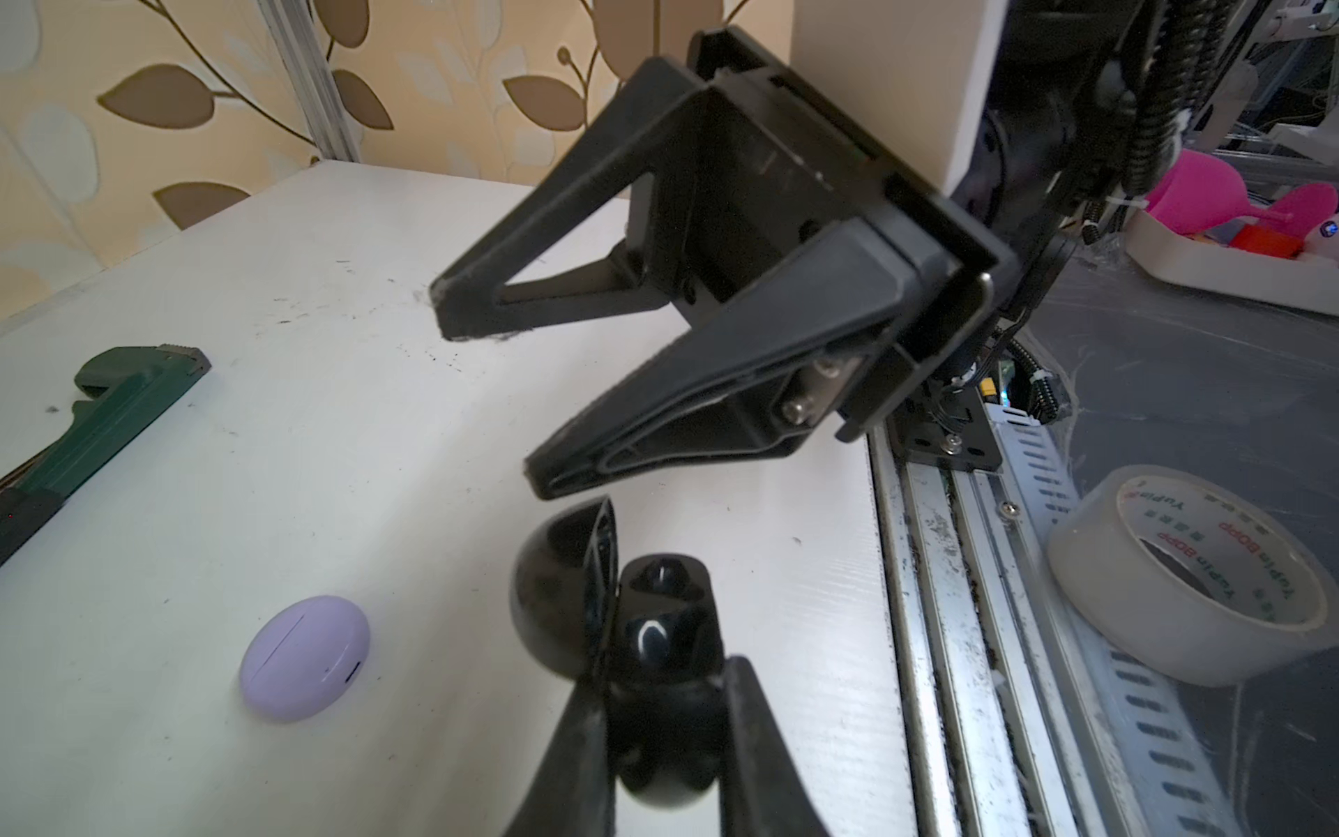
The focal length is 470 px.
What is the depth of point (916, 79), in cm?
9.7
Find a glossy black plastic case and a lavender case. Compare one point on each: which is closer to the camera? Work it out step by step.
Glossy black plastic case: pixel (653, 637), depth ≈ 8.2 cm
Lavender case: pixel (304, 658), depth ≈ 20.8 cm
Comparison: 8.2 < 20.8
Closer to the camera: glossy black plastic case
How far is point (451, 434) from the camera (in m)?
0.32
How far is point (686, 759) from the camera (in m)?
0.07
